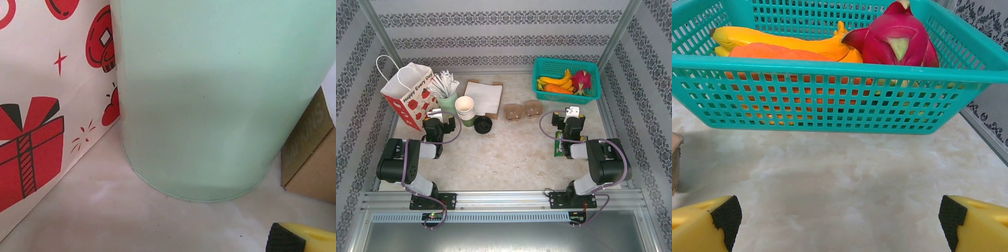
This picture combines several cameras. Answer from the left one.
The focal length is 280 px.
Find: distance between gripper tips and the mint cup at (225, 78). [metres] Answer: Approximately 0.063m.
